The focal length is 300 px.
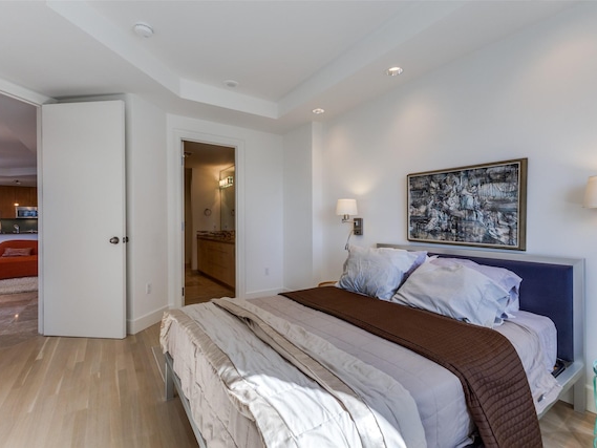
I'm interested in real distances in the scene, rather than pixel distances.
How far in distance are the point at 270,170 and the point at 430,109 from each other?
2.46 m

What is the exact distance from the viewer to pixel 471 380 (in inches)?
46.3

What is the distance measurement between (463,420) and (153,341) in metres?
2.76

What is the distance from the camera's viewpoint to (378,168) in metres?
3.22

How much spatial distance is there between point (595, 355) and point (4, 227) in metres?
10.7

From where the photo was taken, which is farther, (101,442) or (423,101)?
(423,101)

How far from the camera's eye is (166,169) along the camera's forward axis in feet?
12.2

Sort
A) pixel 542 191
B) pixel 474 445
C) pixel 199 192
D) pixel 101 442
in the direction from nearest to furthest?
pixel 474 445
pixel 101 442
pixel 542 191
pixel 199 192

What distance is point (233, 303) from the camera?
2.01m

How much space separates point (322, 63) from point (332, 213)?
5.77 ft

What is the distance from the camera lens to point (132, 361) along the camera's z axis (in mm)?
2544

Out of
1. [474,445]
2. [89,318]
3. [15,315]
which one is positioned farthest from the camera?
[15,315]

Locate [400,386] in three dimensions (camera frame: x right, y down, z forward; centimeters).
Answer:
(36, 57, 103)

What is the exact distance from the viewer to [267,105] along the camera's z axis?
149 inches

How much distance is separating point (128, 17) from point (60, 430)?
2755 mm

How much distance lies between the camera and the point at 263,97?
369cm

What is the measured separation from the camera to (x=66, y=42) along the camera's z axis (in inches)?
86.2

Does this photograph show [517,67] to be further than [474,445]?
Yes

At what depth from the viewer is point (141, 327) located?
325 cm

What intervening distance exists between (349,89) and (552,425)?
2.99m

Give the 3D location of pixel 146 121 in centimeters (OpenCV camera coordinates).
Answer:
(-168, -114, 334)

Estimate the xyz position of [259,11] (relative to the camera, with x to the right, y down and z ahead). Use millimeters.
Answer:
(-281, -1550, 2174)

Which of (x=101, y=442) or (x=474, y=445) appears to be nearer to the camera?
(x=474, y=445)
